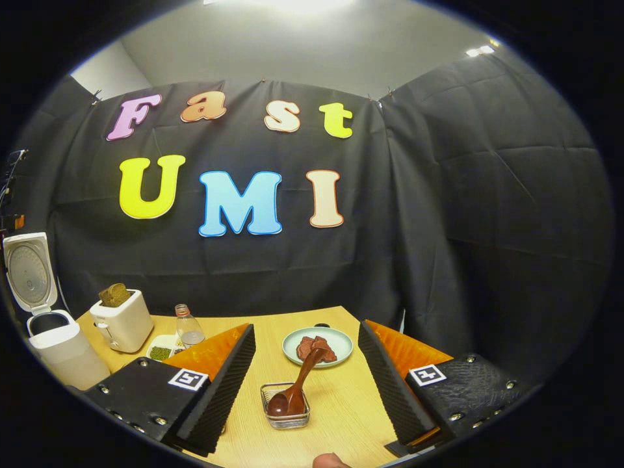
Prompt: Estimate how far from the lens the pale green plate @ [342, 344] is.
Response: 50.6cm, roughly.

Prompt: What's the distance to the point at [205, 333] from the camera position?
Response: I'd say 55.4cm.

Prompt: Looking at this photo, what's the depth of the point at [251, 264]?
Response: 84.8cm or so.

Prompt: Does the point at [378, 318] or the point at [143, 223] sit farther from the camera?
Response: The point at [378, 318] is further.

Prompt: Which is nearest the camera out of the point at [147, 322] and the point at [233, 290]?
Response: The point at [147, 322], by the look of it.

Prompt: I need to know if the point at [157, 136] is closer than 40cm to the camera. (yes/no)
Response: No

